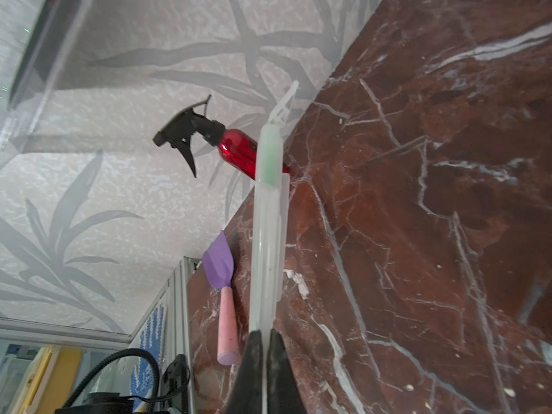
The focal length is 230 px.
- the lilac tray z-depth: not in this picture
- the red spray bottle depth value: 32.8 centimetres
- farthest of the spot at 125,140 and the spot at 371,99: the spot at 125,140
